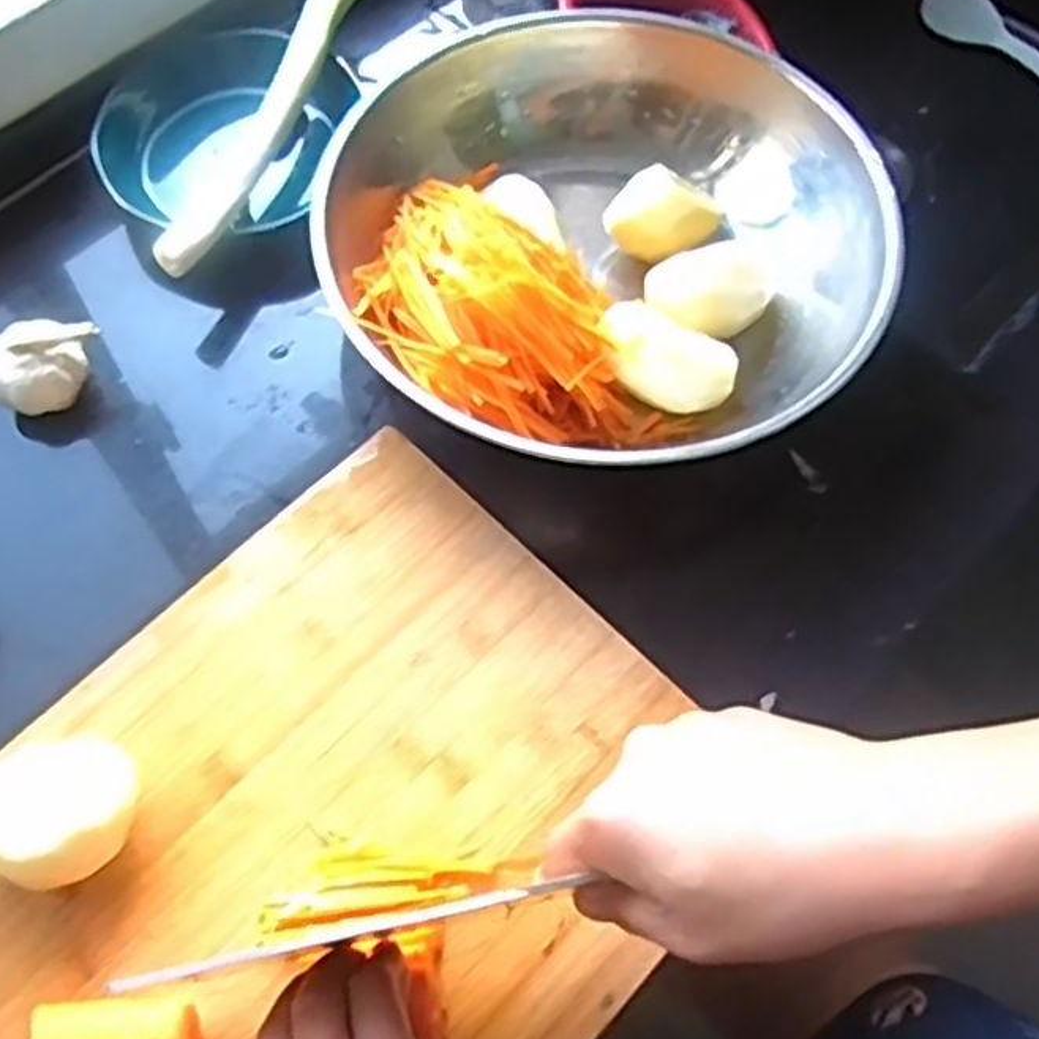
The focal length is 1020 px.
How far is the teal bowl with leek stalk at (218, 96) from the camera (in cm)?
64.4
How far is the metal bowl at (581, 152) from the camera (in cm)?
57.7
